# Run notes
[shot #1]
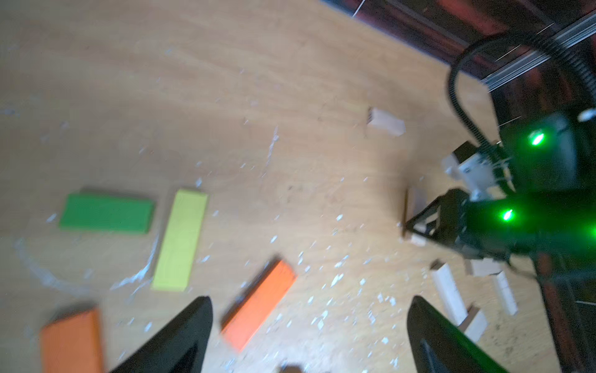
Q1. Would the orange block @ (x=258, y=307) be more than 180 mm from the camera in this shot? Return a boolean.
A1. true

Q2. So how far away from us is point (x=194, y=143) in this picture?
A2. Its depth is about 249 mm.

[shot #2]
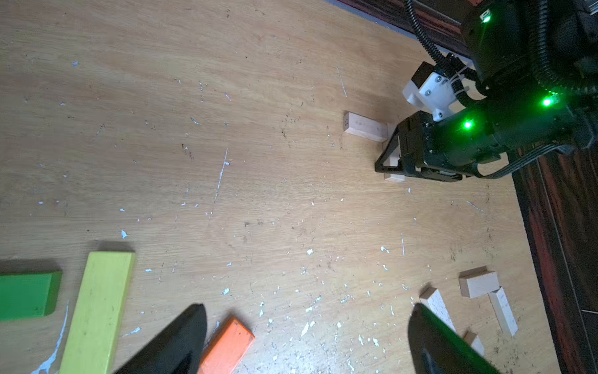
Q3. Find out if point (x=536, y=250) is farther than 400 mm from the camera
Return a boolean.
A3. true

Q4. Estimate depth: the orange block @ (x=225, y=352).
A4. Maybe 206 mm.

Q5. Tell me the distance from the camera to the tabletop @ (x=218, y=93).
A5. About 271 mm from the camera.

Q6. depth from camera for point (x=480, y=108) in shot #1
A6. It's roughly 601 mm from the lens.

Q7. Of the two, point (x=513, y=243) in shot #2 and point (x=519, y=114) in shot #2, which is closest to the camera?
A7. Point (x=519, y=114) in shot #2 is in front.

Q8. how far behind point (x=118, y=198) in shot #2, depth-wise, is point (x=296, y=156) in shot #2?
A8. Approximately 88 mm.

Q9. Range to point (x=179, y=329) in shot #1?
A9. It's about 73 mm away.

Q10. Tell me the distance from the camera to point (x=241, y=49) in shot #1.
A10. I'd estimate 308 mm.

